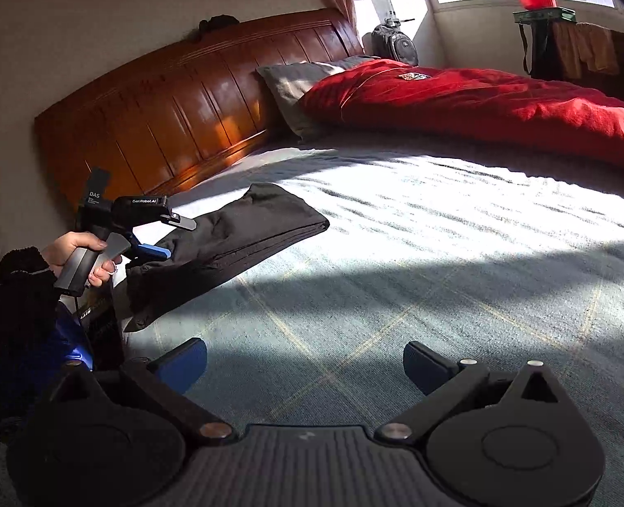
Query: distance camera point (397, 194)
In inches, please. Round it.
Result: 19
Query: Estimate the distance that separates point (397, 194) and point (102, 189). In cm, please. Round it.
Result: 45
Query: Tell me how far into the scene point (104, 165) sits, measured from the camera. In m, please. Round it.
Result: 0.83
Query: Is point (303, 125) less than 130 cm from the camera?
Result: yes
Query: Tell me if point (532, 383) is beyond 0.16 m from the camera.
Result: no
